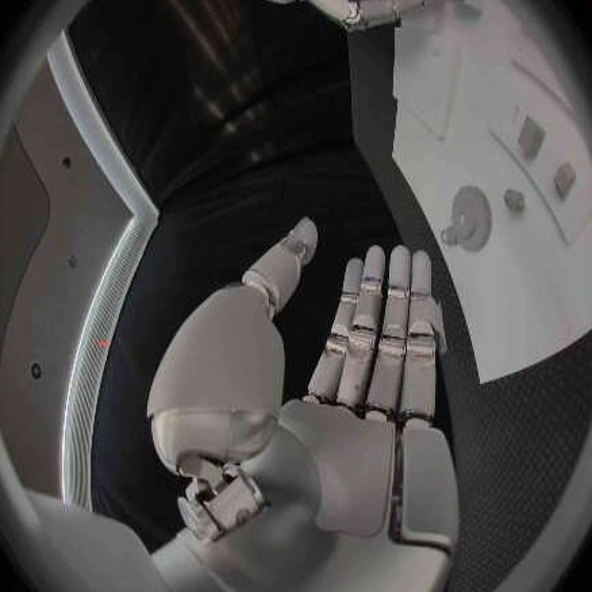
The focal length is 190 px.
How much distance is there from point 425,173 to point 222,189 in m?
1.444

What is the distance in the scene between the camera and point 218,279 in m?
0.961

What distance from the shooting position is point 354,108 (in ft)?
1.647

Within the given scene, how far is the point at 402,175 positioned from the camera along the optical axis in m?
0.310

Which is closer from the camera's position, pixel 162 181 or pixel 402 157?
pixel 402 157

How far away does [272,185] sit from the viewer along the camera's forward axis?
1.159 metres

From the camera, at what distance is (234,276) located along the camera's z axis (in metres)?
0.906

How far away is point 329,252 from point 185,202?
1.396 meters

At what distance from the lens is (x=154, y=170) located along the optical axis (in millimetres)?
1235

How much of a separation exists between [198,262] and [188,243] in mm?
229

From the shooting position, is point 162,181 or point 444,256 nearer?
point 444,256

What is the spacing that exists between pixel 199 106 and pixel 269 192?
2.421 feet

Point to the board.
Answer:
(476,120)

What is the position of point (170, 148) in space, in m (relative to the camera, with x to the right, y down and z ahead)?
(-1.010, -0.956, 1.103)

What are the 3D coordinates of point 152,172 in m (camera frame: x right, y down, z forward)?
(-1.318, -0.906, 1.238)

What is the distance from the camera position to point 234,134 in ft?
3.568

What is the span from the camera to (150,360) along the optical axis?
887mm
